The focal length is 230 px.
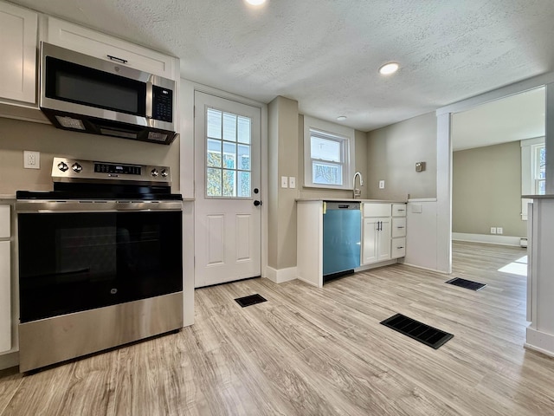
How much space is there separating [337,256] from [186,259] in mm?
1671

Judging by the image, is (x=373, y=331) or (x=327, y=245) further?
(x=327, y=245)

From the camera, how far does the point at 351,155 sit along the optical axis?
3682 mm

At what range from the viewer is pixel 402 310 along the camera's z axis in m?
1.90

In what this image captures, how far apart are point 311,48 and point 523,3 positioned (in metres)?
1.32

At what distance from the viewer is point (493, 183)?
202 inches

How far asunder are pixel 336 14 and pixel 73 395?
2.55 meters

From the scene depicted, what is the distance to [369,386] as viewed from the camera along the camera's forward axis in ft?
3.66

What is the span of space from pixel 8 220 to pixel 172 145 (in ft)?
3.74

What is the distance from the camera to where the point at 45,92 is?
1.35 meters

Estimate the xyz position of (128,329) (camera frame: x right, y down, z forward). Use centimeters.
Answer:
(-92, 75, 142)

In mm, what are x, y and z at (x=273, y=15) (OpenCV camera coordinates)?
(-20, -1264, 1505)

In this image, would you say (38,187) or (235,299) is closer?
(38,187)

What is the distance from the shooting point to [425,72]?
2.18 meters

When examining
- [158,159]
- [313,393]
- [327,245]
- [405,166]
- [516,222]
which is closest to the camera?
[313,393]

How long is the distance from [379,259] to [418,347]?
5.61ft

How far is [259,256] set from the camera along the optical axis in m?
2.82

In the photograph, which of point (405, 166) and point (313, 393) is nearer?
point (313, 393)

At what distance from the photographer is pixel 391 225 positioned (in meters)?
3.16

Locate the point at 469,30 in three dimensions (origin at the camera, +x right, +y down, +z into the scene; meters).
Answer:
(1.37, -1.26, 1.64)

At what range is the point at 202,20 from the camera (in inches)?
61.1

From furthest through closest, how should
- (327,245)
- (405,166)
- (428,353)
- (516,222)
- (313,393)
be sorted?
1. (516,222)
2. (405,166)
3. (327,245)
4. (428,353)
5. (313,393)

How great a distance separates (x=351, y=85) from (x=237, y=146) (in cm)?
138
